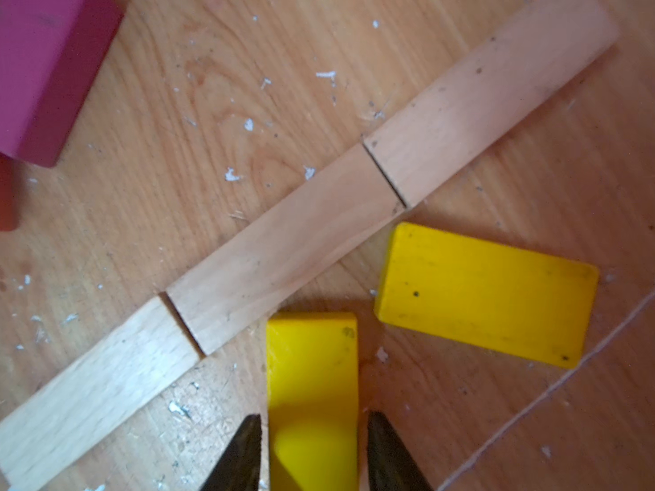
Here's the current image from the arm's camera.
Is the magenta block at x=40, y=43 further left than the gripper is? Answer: Yes
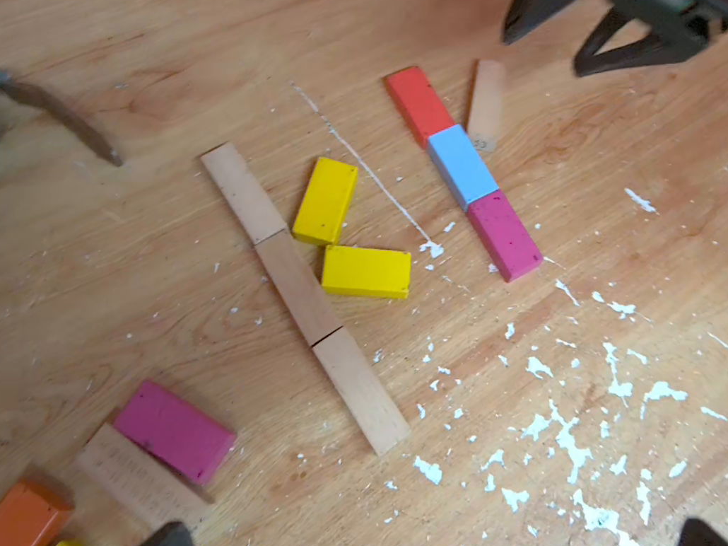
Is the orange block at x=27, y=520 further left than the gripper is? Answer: Yes
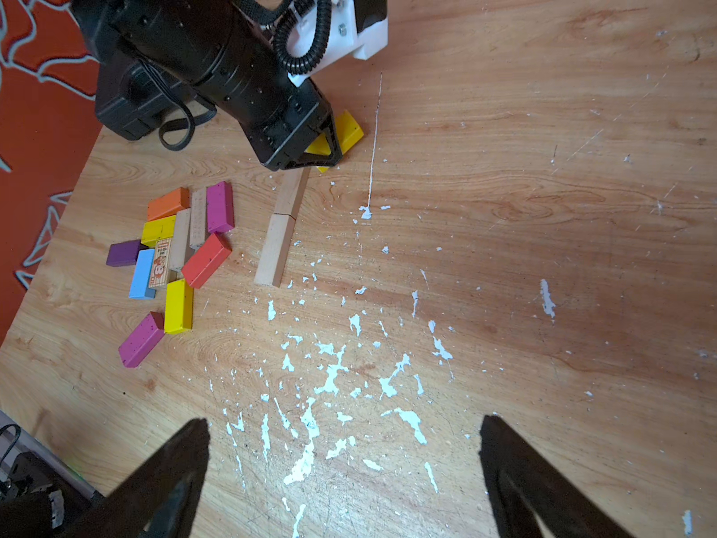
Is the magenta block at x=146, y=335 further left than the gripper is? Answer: Yes
